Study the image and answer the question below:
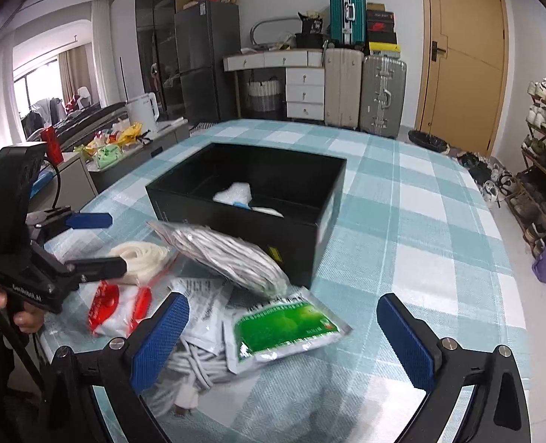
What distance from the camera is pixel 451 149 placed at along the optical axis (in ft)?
5.422

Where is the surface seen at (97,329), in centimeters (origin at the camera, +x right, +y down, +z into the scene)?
(-15.9, 9.3, 14.3)

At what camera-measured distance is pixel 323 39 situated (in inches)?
56.40

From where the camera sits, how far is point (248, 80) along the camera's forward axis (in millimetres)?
2073

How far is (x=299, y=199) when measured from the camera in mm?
278

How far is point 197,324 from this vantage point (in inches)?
5.87

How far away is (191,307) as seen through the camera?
16.9cm

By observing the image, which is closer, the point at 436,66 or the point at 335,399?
the point at 335,399

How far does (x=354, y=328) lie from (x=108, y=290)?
0.221 metres

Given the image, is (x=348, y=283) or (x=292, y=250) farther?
(x=348, y=283)

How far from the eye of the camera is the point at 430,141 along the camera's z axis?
1.048m

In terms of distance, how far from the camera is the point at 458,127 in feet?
5.175

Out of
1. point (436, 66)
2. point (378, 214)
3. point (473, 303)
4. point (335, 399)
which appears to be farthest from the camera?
point (436, 66)

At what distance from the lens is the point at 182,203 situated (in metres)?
0.194

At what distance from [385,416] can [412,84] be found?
2.414 metres

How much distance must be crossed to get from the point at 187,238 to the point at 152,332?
99mm

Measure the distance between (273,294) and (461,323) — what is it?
0.586ft

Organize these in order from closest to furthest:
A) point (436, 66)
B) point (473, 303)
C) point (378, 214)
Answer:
point (473, 303) < point (378, 214) < point (436, 66)

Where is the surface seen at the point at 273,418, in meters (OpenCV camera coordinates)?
(-0.002, 0.130, 0.110)

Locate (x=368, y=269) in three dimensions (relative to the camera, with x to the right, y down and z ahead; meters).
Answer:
(0.092, 0.046, 0.204)

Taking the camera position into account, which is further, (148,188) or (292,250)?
(148,188)

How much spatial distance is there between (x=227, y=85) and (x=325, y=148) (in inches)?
83.15

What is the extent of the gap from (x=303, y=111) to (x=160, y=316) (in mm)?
2058
